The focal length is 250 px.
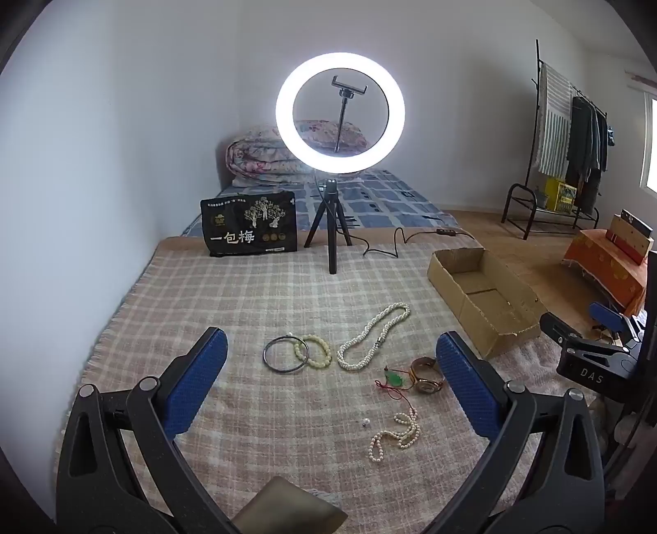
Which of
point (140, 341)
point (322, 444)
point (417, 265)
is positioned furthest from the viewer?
point (417, 265)

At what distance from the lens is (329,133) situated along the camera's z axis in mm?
1131

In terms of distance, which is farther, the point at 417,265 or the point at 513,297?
the point at 417,265

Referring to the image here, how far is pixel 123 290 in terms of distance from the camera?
438 millimetres

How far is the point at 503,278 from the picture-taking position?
47.8 cm

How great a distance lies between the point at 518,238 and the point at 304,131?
171.0 cm

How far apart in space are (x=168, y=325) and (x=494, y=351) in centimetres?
56.9

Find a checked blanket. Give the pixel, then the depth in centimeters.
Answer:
[255, 296], 47.9 centimeters

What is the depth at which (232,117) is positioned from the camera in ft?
4.26

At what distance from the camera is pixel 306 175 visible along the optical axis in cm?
125.0

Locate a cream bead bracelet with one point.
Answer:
[313,351]

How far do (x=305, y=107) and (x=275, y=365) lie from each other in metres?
1.60

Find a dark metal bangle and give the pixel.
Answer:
(285, 355)

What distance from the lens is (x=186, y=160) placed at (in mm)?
771

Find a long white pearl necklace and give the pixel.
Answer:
(376, 335)

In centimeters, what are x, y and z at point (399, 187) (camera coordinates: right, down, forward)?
(38.7, -39.2, 131.4)

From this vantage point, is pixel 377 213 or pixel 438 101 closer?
pixel 377 213

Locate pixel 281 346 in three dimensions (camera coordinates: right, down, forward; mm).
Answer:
(-75, 139, 379)

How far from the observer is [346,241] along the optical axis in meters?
0.67

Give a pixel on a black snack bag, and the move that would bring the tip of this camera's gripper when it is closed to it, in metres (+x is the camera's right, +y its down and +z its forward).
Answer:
(248, 224), offset (-0.194, -0.119, 0.457)

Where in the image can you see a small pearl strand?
(401, 437)

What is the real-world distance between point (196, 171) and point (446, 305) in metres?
0.97

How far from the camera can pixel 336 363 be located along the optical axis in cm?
35.5
